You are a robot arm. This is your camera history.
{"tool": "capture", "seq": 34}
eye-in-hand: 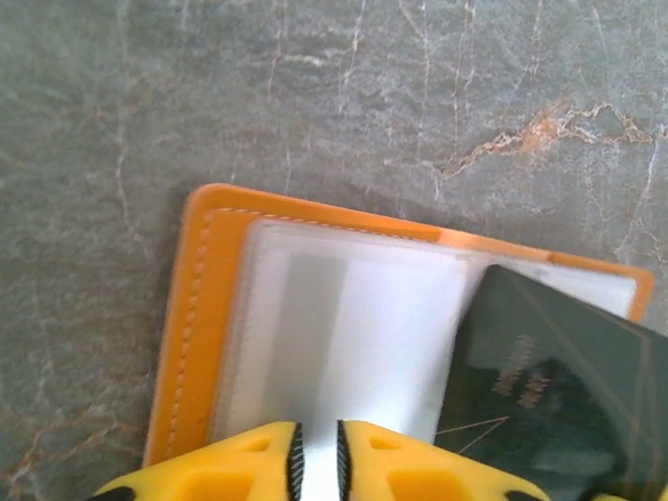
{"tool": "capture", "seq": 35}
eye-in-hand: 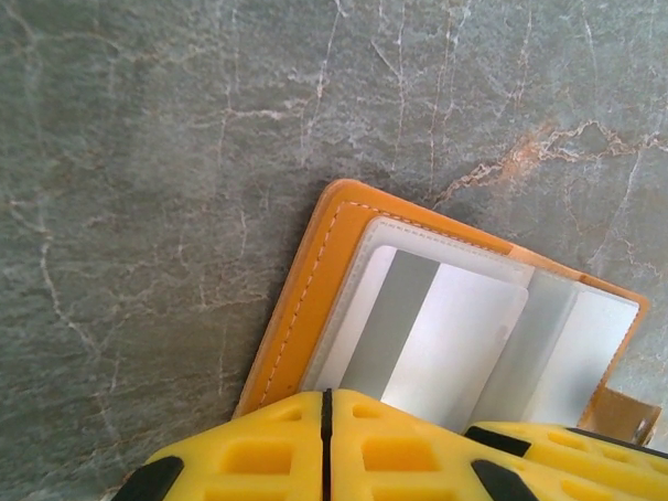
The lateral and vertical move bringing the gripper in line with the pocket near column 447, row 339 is 2.9 centimetres to the right and 0.8 centimetres up.
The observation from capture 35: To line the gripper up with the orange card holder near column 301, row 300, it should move 0.5 centimetres to the left and 2.7 centimetres up.
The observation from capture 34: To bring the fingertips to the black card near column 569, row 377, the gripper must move 5.6 centimetres to the right, 0.8 centimetres up and 1.1 centimetres forward.
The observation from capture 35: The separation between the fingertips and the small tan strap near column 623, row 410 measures 13.5 centimetres.
